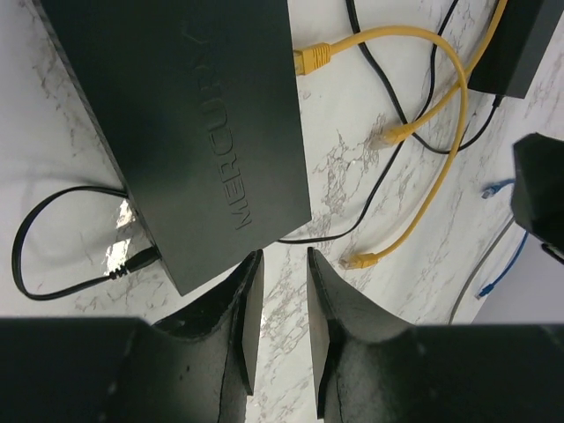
Could you estimate how far the black adapter block near column 520, row 44 is from the camera (millimetres)? Roughly is fine. -> 306 mm
Tell me if pixel column 265, row 25 is nearer to the camera than 70 mm. -> no
Is pixel column 482, row 341 located more distant from the camera compared to the yellow plug near column 310, row 60? -> no
